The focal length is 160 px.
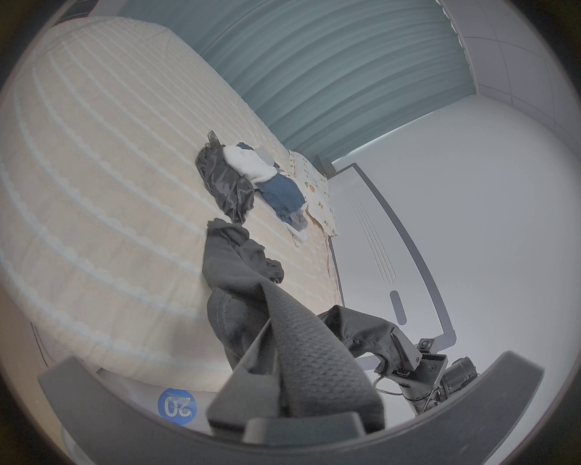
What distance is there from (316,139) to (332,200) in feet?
2.612

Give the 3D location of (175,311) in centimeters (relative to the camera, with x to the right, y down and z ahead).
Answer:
(-17.4, 11.9, 19.0)

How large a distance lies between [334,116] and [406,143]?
730 mm

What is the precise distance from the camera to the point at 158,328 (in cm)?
15.8

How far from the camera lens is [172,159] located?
287 mm

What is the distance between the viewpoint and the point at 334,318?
0.636 feet

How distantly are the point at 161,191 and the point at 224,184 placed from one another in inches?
5.96

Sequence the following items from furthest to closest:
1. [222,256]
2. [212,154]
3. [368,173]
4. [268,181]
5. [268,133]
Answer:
[368,173] → [268,133] → [268,181] → [212,154] → [222,256]

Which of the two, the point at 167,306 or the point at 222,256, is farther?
the point at 222,256

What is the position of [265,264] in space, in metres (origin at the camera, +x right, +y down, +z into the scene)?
(-0.057, 0.074, 0.362)

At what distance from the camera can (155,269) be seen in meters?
0.193

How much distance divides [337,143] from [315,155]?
28.5cm

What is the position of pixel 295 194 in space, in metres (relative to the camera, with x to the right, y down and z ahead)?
(0.019, -0.136, 0.548)

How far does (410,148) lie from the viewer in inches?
40.49

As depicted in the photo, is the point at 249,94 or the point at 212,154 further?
the point at 249,94

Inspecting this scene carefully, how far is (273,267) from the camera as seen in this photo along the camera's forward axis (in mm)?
396

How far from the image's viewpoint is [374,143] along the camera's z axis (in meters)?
1.388

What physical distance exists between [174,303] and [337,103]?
1.790m

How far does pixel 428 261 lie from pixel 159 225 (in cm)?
94.1

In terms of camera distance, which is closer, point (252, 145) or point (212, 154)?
point (212, 154)

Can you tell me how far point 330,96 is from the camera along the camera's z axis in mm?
1157

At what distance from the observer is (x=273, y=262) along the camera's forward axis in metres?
0.409

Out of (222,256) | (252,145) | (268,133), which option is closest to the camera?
(222,256)
